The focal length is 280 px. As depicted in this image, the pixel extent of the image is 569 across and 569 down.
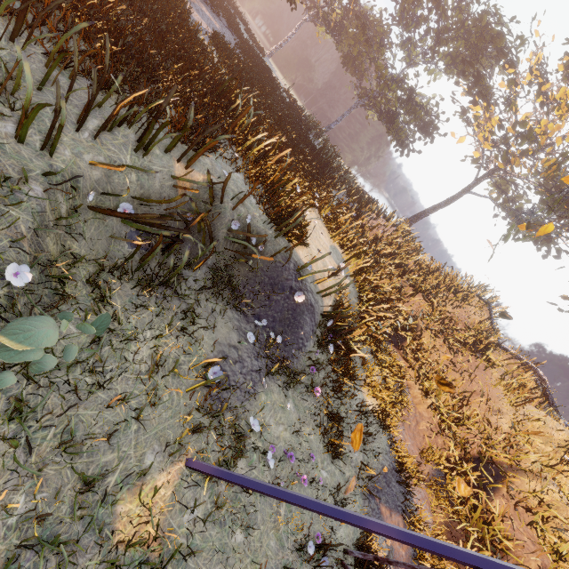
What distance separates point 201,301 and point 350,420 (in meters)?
4.86

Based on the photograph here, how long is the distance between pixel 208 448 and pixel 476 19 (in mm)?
39681

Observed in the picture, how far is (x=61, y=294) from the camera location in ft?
11.9

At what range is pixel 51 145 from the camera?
138 inches

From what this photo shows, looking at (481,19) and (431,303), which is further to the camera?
(481,19)

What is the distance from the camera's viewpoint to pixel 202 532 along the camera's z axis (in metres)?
3.55

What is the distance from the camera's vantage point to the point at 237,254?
23.2 ft

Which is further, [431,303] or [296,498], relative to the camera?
[431,303]

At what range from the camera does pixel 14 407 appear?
2.81 meters

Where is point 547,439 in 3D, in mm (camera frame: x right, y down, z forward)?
(11673, 6893, 12641)

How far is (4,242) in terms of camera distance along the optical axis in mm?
2662

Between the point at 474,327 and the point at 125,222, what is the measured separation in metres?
17.6

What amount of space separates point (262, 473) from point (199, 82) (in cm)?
980

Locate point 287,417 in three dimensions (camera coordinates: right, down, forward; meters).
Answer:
(0.07, 2.81, 6.01)

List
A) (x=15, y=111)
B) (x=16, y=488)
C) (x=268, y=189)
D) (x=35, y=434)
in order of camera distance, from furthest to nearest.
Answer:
(x=268, y=189) → (x=15, y=111) → (x=35, y=434) → (x=16, y=488)

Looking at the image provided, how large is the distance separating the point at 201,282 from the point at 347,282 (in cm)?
644

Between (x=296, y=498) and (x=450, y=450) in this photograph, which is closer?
(x=296, y=498)

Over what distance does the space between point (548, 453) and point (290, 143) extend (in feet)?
59.9

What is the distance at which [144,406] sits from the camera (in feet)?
12.0

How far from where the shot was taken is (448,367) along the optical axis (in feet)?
45.8

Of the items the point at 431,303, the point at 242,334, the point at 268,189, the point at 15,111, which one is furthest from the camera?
the point at 431,303

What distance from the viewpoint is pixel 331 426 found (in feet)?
22.5

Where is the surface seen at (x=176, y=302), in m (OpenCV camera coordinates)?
(-1.99, 0.34, 5.25)
